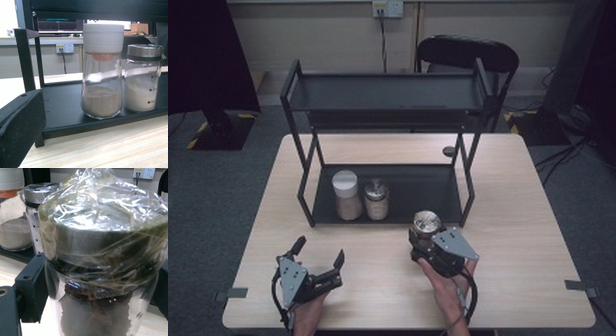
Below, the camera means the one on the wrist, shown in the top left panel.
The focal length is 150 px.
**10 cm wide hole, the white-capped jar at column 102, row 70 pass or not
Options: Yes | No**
Yes

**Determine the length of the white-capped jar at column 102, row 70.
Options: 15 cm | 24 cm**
15 cm

